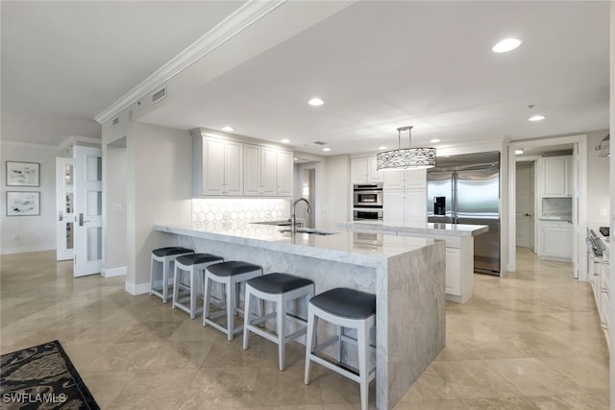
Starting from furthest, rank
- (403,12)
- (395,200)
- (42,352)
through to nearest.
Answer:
(395,200) → (42,352) → (403,12)

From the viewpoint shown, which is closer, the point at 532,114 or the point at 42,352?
the point at 42,352

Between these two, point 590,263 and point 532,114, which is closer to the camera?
point 532,114

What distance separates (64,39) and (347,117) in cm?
288

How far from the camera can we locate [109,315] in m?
3.27

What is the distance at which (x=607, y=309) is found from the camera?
2.52 m

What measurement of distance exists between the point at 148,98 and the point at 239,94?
1338 mm

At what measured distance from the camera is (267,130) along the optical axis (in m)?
4.52

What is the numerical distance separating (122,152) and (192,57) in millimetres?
3025

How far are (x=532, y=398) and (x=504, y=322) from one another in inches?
52.4

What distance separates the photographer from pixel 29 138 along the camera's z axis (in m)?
6.44

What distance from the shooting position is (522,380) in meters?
2.10

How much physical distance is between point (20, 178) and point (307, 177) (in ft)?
22.1

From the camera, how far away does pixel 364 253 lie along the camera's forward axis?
1850 millimetres

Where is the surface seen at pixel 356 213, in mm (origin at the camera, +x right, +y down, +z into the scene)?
(1132, 202, 6953)

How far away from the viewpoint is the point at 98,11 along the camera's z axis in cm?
214

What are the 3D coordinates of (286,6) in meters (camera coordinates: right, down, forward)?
(-0.13, -1.28, 1.92)

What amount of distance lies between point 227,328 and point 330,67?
2.46 m

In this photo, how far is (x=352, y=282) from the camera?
7.41ft

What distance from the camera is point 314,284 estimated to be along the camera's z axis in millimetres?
2500

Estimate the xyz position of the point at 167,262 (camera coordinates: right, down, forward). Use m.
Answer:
(-1.70, 0.70, 3.62)

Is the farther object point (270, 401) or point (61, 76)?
point (61, 76)

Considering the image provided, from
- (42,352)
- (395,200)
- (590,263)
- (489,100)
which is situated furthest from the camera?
(395,200)
